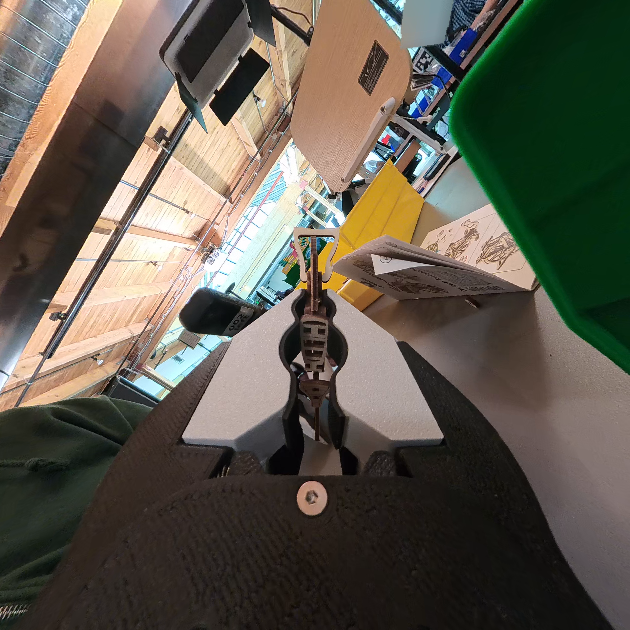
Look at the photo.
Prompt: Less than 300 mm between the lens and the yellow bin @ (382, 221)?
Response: No.

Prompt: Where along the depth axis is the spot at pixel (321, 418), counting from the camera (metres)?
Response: Roughly 0.228 m.

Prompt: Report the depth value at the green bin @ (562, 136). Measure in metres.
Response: Estimated at 0.036 m.

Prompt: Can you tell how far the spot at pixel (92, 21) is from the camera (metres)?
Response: It's 1.751 m away.

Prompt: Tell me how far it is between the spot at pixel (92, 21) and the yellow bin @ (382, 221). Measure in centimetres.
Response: About 275.7 cm, straight-line.

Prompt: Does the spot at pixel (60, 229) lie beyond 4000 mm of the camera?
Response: No.

